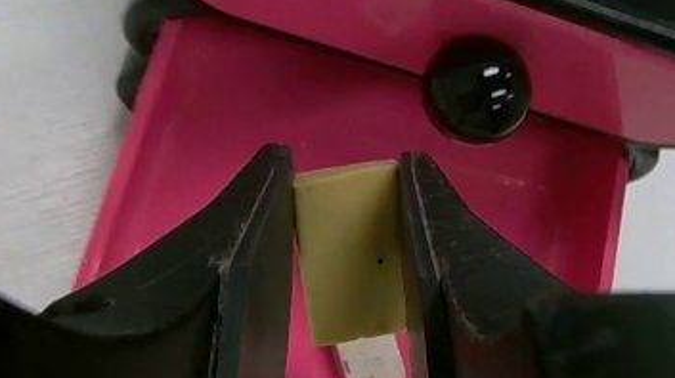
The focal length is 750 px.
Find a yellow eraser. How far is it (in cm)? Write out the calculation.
Pixel: (348, 243)
Endpoints: (344, 166), (356, 339)
Size in pixels = sqrt((356 - 344)**2 + (339 - 166)**2) = 173 px
True size ~ 3.5 cm
Distance = focal length * true size / size in pixels = 750 * 3.5 / 173 = 15.2 cm
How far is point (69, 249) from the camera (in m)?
0.29
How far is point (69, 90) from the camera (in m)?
0.31
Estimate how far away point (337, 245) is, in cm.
14.1
